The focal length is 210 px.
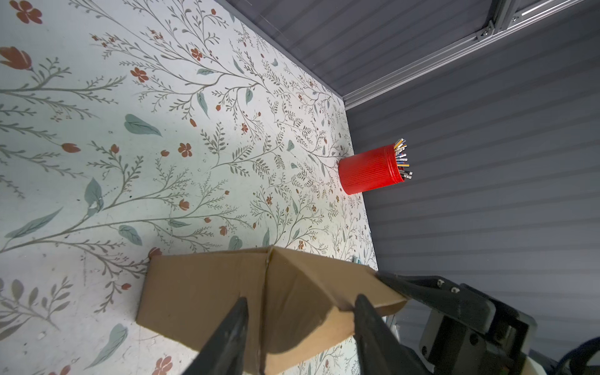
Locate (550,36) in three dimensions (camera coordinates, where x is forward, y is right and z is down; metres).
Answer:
(0.536, 0.639, -0.361)

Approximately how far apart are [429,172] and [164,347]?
765mm

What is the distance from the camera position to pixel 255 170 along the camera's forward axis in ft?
1.091

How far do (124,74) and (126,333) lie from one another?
223mm

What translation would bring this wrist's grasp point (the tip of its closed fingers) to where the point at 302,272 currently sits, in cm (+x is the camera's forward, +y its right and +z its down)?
(0.4, 0.2, -1.4)

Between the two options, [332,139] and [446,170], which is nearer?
[332,139]

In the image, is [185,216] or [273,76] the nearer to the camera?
[185,216]

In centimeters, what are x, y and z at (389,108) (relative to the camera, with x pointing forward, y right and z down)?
(75.8, 32.2, -26.6)

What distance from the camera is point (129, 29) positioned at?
0.725 feet

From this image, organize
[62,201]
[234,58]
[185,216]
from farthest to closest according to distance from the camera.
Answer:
[234,58] → [185,216] → [62,201]

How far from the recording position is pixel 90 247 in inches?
6.54

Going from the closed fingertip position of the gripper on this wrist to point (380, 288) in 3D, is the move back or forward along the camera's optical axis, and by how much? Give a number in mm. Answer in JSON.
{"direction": "forward", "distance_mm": 65}

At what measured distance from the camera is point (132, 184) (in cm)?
19.7

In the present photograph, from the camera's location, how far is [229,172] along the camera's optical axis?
0.290 metres

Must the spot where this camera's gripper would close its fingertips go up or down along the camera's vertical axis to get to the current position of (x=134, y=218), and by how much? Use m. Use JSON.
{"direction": "up", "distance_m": 0.025}

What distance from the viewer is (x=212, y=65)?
303 millimetres

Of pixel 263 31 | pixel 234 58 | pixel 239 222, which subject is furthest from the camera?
pixel 263 31

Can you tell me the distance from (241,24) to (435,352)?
1.649 feet

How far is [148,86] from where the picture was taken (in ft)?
0.739

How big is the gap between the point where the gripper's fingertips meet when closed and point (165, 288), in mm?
125

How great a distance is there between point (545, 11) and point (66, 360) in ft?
3.319

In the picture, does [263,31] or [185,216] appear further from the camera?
[263,31]

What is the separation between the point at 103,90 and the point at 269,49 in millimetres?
321

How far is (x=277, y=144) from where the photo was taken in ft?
1.293

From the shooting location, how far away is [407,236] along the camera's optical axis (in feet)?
2.400

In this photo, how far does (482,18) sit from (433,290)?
0.726 m

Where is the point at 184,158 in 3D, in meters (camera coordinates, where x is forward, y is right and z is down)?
(0.242, -0.133, -0.032)
